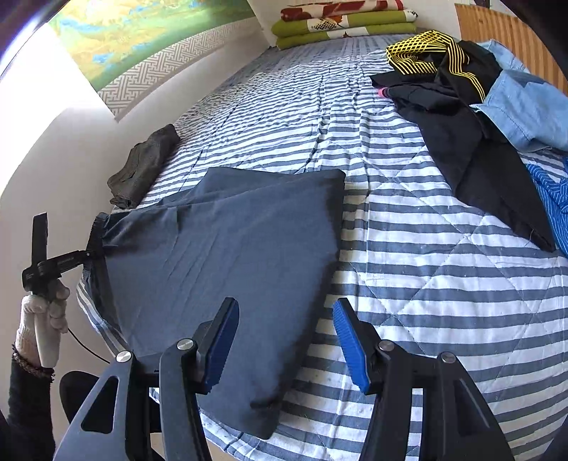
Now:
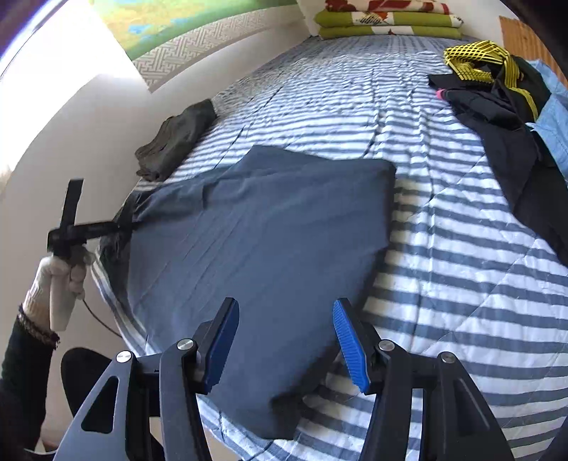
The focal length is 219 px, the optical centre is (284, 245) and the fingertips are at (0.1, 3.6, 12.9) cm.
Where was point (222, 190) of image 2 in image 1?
[196, 212]
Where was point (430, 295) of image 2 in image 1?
[367, 284]
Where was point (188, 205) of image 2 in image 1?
[162, 228]
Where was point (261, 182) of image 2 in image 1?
[227, 202]
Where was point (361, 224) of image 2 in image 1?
[310, 229]
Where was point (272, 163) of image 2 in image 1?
[229, 182]
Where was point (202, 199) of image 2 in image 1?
[177, 221]
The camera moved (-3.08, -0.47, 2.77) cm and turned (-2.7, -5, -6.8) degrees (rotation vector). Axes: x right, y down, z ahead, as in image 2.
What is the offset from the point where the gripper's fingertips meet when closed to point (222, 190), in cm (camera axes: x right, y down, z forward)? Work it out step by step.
In image 1: (196, 212)
Lens distortion: too large to triangulate
Depth ~ 27.6 cm
Right of the camera ~ -8.2 cm
Down from the camera ~ -7.3 cm
Offset = (right, down, depth) - fingertips = (-8.2, -7.3, 27.6) - (0.1, 3.6, 12.9) = (-8.3, -10.9, 14.7) cm
Is that point where the fingertips would close? no
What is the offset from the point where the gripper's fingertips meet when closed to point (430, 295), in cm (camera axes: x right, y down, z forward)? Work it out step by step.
In image 1: (367, 284)
Lens distortion: too large to triangulate
Depth ~ 13.5 cm
Right of the camera ~ 11.0 cm
Down from the camera ~ 3.8 cm
Offset = (right, down, depth) - fingertips = (11.0, 3.8, 13.5) - (0.1, 3.6, 12.9) = (10.9, 0.2, 0.6) cm
Is that point where the fingertips would close? no
